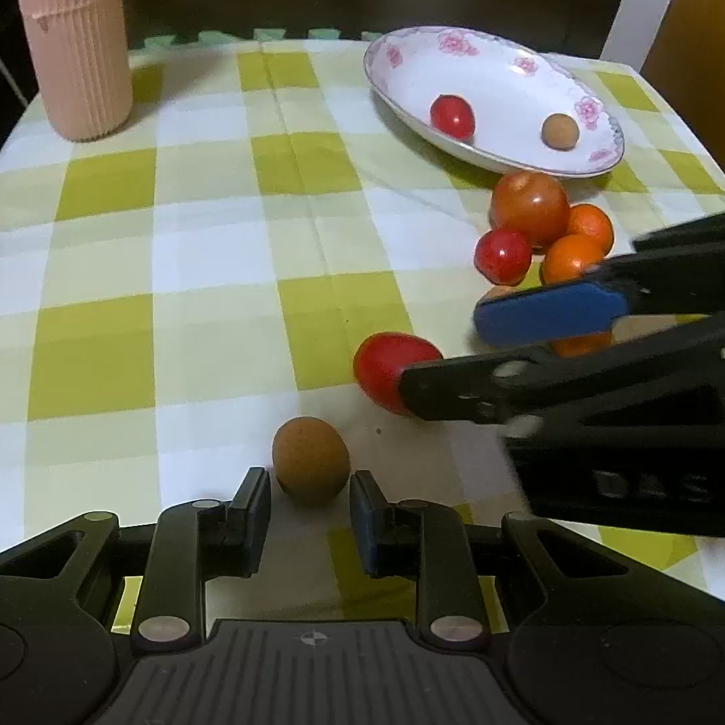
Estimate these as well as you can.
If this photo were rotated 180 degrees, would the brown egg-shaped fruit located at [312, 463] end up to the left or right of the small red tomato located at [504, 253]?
right
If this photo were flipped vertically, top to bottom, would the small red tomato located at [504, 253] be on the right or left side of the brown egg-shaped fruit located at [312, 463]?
right
